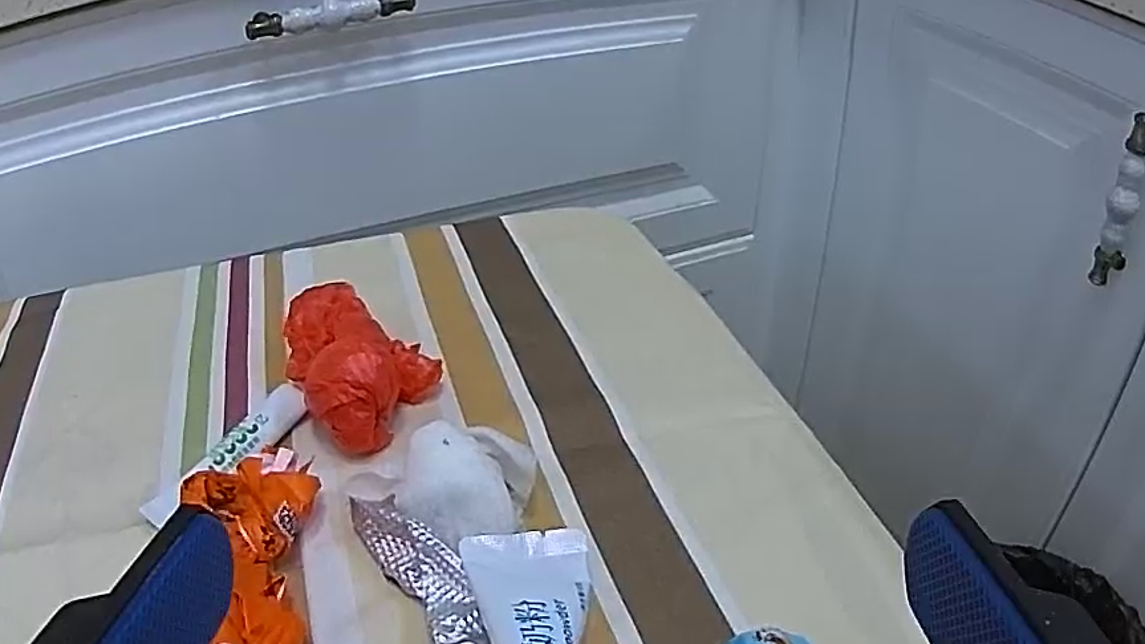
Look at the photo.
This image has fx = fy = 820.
Find a knotted orange bag and give the pixel.
Answer:
(357,363)
Where in the image can you see a foil blister strip?
Answer:
(423,575)
